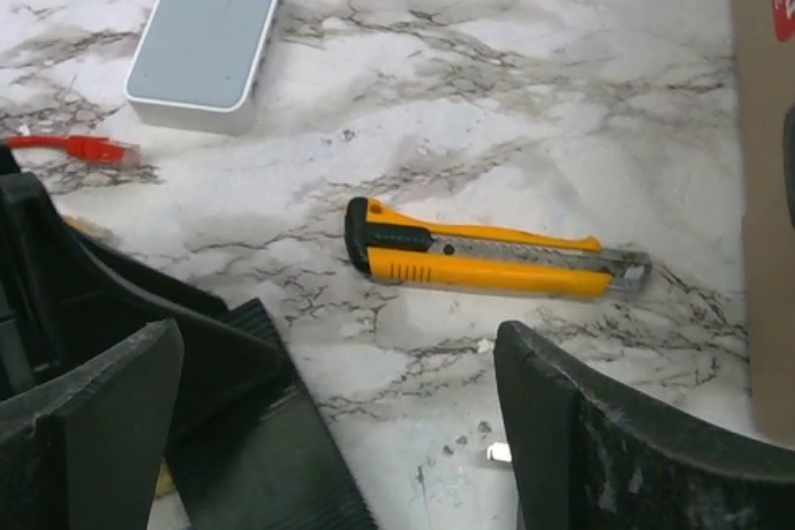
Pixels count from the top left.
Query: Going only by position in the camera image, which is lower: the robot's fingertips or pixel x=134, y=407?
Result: Pixel x=134, y=407.
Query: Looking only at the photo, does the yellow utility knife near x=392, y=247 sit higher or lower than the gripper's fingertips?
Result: Higher.
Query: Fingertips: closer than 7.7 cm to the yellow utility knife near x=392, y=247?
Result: No.
